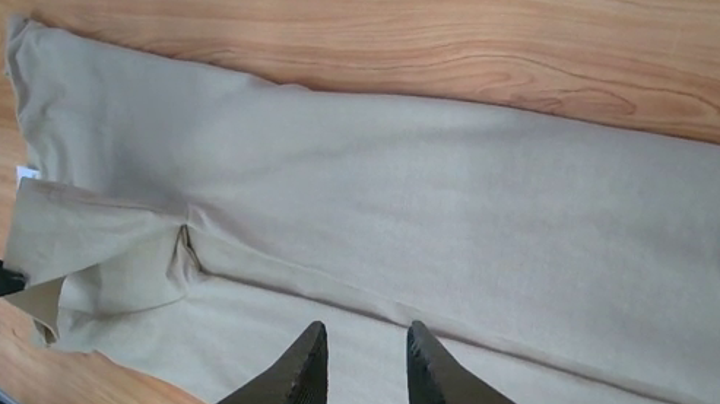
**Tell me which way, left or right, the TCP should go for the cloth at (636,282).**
Right, as far as I can tell.

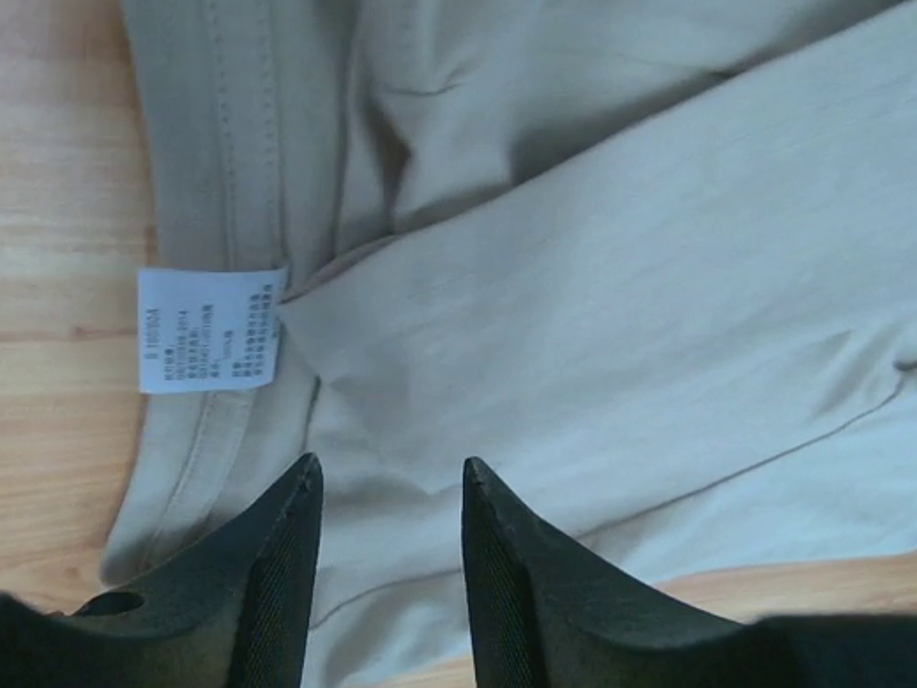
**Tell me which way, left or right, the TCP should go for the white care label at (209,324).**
Left, as far as I can tell.

